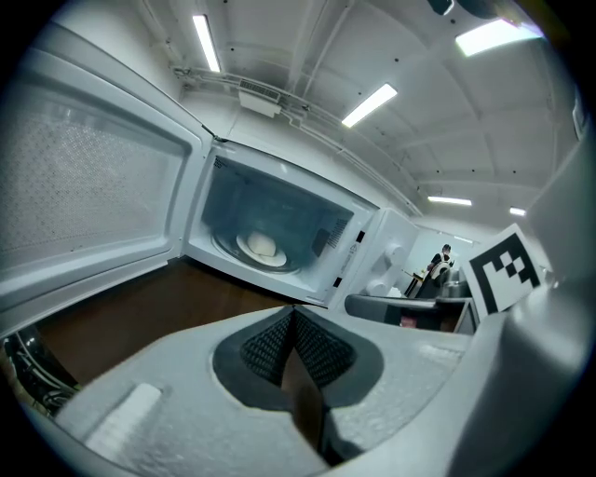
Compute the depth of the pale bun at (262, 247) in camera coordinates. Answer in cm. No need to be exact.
32 cm.
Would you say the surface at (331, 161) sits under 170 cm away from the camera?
No.
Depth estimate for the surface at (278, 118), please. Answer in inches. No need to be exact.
111 in.
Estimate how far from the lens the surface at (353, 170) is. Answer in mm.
3426 mm.
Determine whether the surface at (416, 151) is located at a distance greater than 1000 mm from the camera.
Yes.
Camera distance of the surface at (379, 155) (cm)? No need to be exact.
313 cm.
